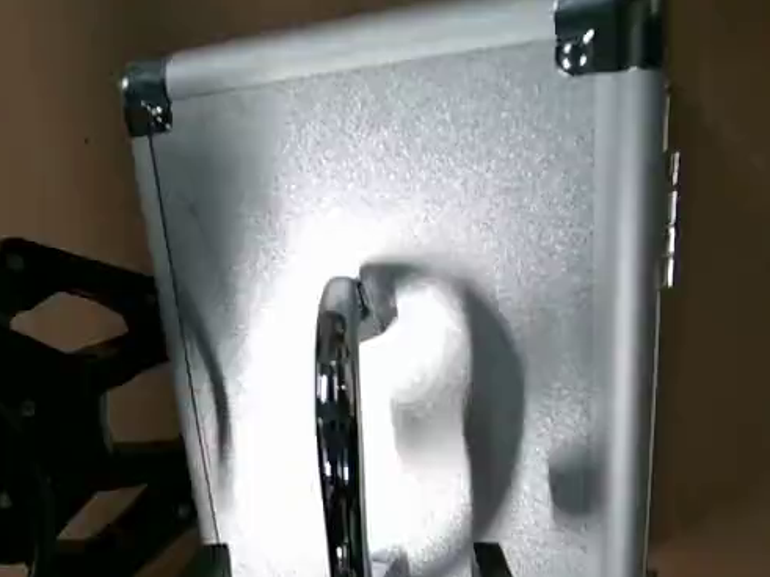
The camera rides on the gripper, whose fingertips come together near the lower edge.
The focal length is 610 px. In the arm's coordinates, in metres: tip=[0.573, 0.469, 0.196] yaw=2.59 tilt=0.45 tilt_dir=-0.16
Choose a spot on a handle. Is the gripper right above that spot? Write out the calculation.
Handle: at (339, 474)
Going straight down, the gripper lands at: (354, 563)
Error right in the picture ~ -0.001 m
Error up in the picture ~ 0.028 m
Picture right, in the arm's axes = (cos(yaw), sin(yaw)) = (cos(2.59), sin(2.59)) = (-0.852, 0.524)
Picture up, in the arm's axes = (-sin(yaw), cos(yaw)) = (-0.524, -0.852)
Move = error right * picture right + error up * picture up = -0.001 * (-0.852, 0.524) + 0.028 * (-0.524, -0.852) = (-0.014, -0.024) m
New position = tip + move = (0.573, 0.469) + (-0.014, -0.024) = (0.559, 0.445) m
Length of the move = sqrt((-0.014)**2 + (-0.024)**2) = 0.028 m
Lined up (within 0.02 m)? 0.028 >= 0.02, so no
